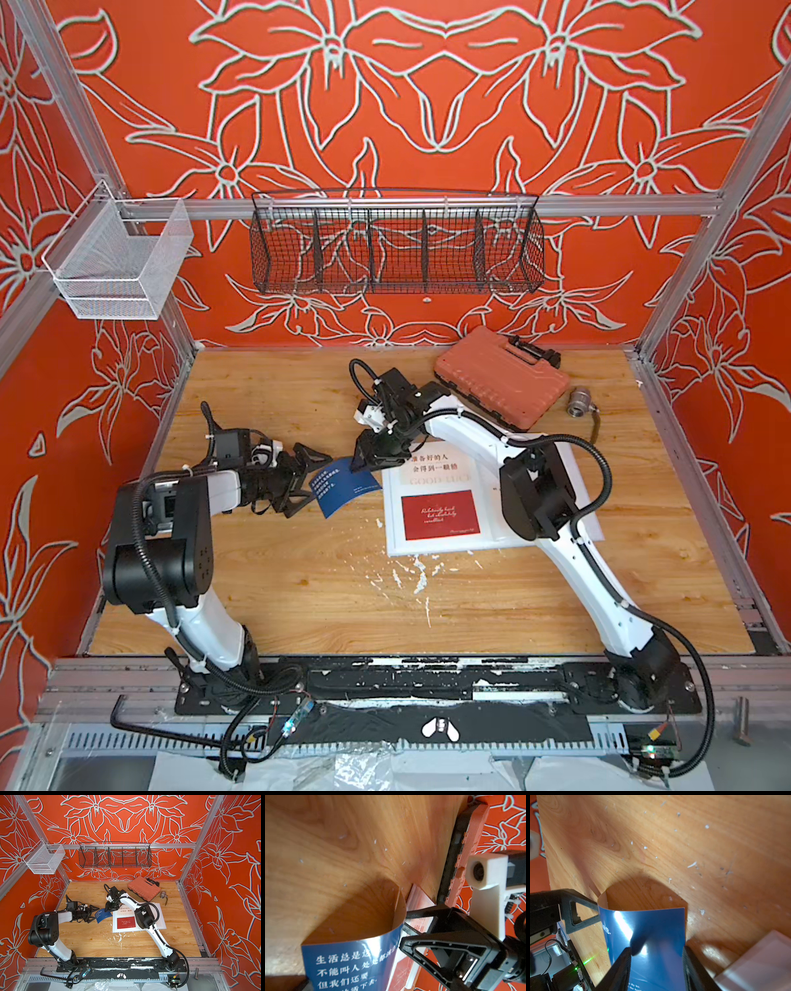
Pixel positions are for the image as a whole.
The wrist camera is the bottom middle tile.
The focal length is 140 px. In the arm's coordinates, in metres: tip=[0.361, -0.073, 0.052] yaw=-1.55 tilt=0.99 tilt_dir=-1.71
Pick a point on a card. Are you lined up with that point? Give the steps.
Card: pixel (350, 980)
Going straight down, the gripper lands at: (358, 970)
Error right in the image ≈ -0.006 m
Error up in the image ≈ -0.005 m
Image right, in the arm's axes = (cos(yaw), sin(yaw)) = (cos(-1.55), sin(-1.55)) = (0.021, -1.000)
Image up, in the arm's axes = (-sin(yaw), cos(yaw)) = (1.000, 0.021)
Move = error right × image right + error up × image up = -0.006 × (0.021, -1.000) + (-0.005) × (1.000, 0.021) = (-0.005, 0.006) m
New position = tip + move = (0.361, -0.073) + (-0.005, 0.006) = (0.356, -0.067) m
Length of the move = √((-0.005)² + 0.006²) = 0.008 m
Lined up (within 0.02 m)? 0.008 < 0.02, so yes
